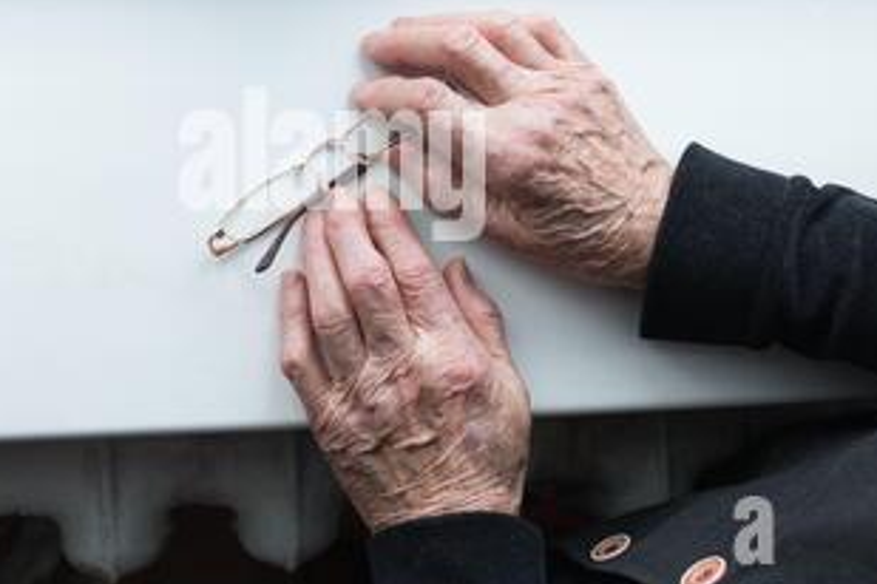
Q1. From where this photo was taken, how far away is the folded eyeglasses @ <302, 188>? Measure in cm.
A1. around 82.4 cm

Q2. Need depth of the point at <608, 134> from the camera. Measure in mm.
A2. around 817 mm

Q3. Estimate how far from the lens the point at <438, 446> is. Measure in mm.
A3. around 803 mm

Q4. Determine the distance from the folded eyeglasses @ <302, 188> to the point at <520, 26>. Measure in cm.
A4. around 14.6 cm

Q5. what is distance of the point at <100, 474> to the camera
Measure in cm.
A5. around 86.4 cm

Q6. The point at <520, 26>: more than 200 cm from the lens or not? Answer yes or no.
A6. no

